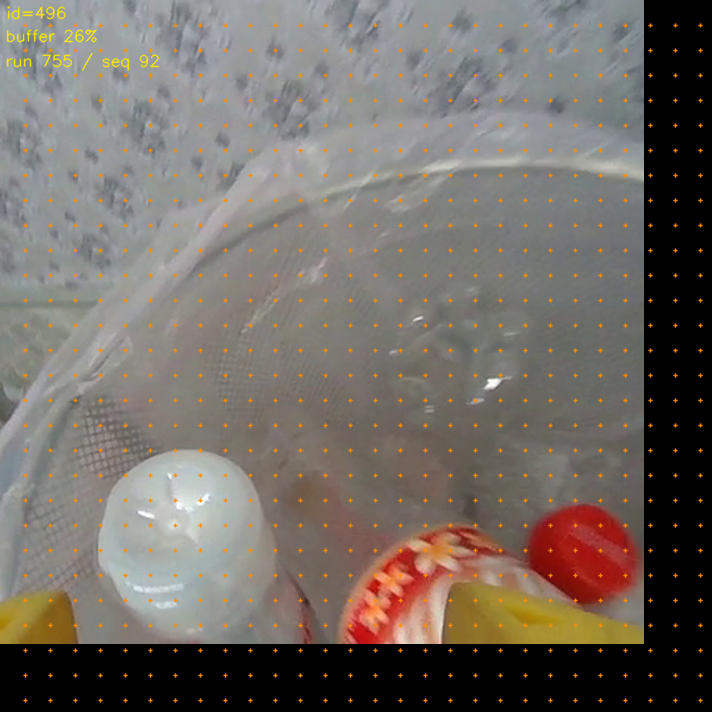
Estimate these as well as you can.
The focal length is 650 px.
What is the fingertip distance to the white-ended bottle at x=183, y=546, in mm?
Something like 106 millimeters.
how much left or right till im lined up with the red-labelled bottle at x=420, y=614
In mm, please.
43 millimeters right, approximately.
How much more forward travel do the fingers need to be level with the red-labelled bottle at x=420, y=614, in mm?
Estimated 58 millimeters.
